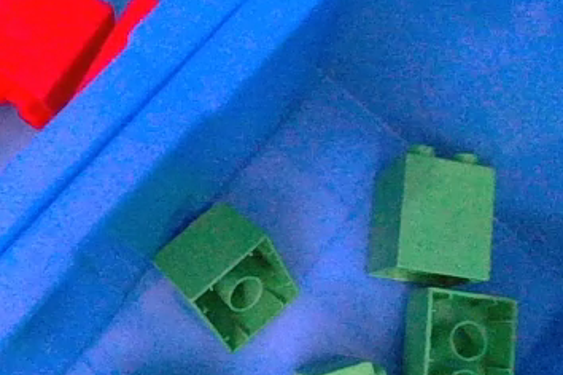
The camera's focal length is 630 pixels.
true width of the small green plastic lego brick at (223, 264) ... 1.6 inches
